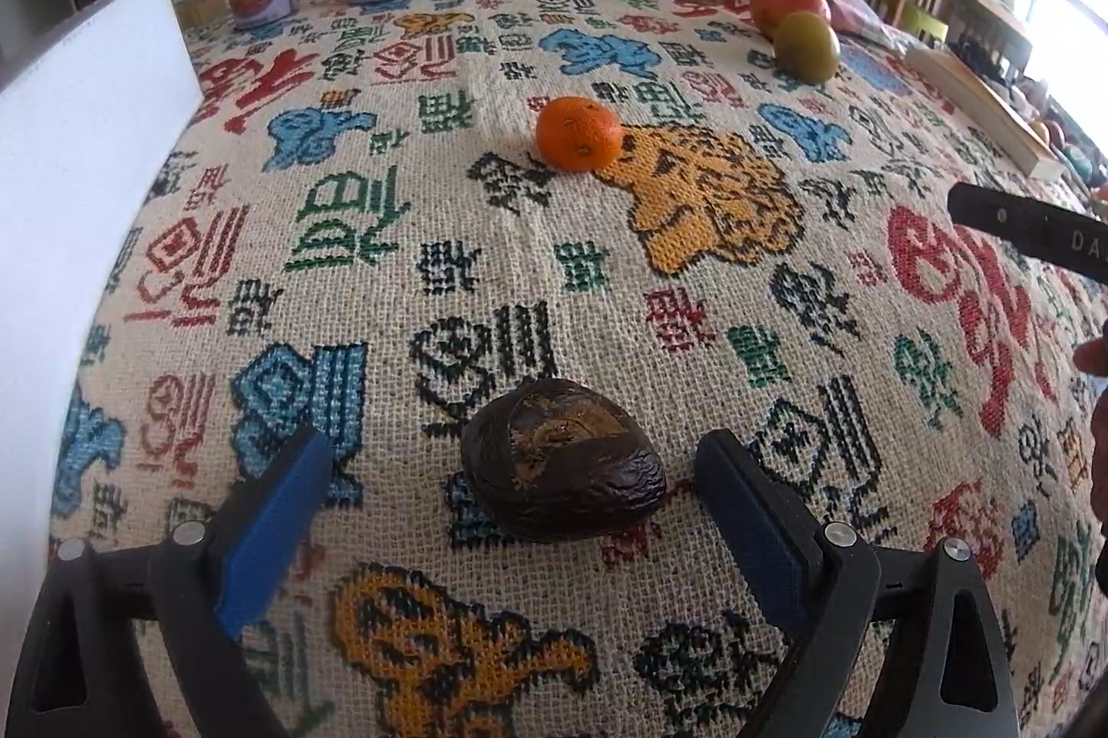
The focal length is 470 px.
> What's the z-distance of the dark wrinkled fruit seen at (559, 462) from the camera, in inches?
3.4 inches.
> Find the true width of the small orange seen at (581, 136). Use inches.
1.3 inches.
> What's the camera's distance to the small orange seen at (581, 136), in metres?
0.165 metres.
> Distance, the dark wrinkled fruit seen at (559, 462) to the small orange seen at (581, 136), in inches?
4.8 inches.
